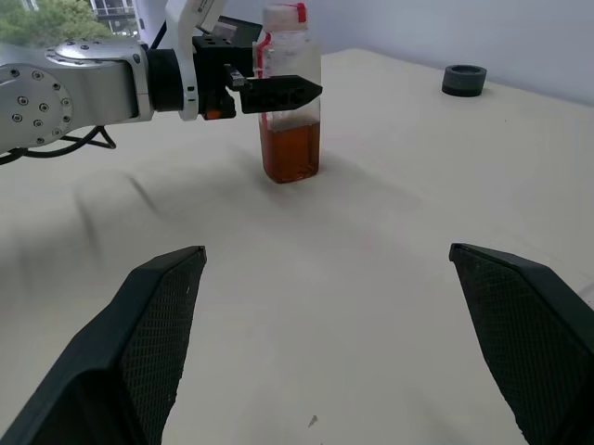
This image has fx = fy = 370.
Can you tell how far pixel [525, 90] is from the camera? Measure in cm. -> 63.2 centimetres
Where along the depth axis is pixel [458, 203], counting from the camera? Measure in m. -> 0.345 metres
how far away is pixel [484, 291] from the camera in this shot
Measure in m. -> 0.087 metres
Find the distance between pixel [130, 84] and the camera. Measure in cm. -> 28.9 centimetres
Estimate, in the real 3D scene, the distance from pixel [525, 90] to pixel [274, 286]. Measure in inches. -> 24.5 inches
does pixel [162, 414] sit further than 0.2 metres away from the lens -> No
